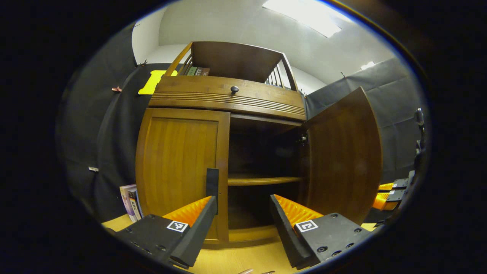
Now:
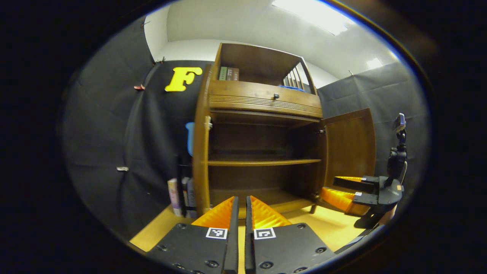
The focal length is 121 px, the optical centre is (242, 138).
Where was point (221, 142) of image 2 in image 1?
hidden
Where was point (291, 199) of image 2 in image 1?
[264, 224]
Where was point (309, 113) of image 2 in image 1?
[286, 114]
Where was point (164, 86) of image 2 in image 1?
[138, 89]
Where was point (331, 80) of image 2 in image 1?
[322, 86]
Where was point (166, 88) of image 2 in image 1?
[140, 91]
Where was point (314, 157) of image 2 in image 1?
[295, 175]
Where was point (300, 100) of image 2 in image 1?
[274, 96]
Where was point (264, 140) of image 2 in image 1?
[234, 151]
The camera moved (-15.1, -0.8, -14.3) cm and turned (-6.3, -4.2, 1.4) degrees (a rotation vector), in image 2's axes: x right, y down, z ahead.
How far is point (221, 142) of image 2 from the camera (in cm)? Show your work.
In image 1: hidden, so can't triangulate
Depth by eye ≈ 81.9 cm
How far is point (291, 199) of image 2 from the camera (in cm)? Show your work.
In image 1: (264, 224)
Lens distortion: too large to triangulate
Depth by eye ≈ 61.7 cm
